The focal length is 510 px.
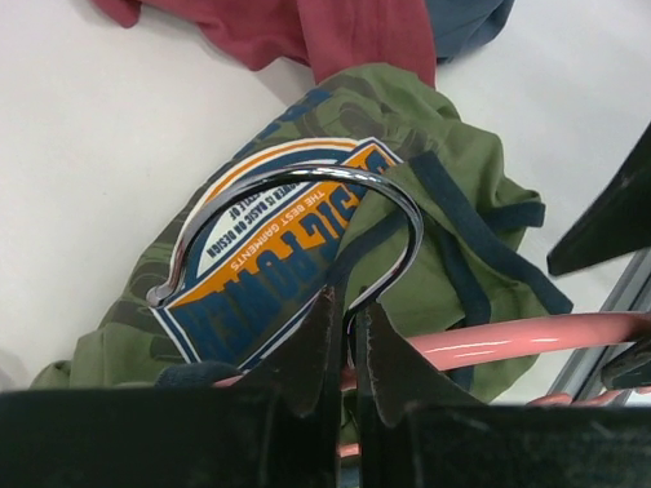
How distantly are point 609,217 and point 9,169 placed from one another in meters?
0.355

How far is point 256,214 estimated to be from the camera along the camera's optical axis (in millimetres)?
300

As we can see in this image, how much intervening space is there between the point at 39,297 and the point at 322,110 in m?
0.211

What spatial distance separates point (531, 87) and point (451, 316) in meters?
0.250

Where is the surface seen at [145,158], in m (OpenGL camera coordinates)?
(-0.127, 0.061, -0.359)

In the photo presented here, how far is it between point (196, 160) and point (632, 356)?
0.296 m

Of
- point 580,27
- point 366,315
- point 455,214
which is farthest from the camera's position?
point 580,27

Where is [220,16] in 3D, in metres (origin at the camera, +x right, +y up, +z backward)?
(-0.080, 0.173, -0.382)

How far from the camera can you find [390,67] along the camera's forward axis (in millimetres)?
359

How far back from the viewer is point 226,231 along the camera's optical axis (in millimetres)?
299

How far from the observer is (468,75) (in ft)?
1.413

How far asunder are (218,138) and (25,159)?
12.9 cm

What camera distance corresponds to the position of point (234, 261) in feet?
0.975

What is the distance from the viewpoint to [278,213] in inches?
11.82

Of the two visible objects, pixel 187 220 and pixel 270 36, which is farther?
pixel 270 36

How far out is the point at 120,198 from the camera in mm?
345

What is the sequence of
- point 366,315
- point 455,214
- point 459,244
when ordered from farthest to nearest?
point 459,244 → point 455,214 → point 366,315

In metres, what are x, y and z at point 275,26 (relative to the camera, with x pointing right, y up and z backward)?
(-0.038, 0.167, -0.385)

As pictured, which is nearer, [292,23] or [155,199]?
[155,199]

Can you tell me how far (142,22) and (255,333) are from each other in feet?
0.885

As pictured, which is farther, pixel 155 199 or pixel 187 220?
pixel 155 199

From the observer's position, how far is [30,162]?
344mm

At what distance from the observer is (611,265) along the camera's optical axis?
0.390 metres
